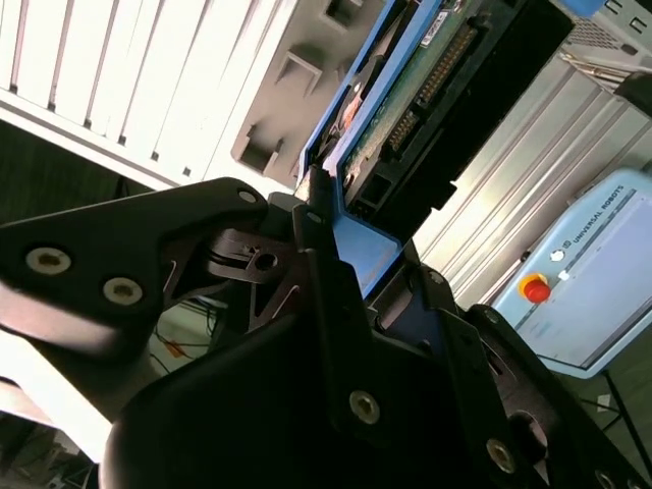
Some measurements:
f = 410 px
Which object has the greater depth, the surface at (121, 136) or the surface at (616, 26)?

The surface at (121, 136) is deeper.

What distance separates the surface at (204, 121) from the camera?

17.8 inches or so.

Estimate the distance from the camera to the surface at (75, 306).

Close to 2.5 inches.

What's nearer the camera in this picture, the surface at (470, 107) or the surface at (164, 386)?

Looks like the surface at (164, 386).

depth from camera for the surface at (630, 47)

10.5 inches.

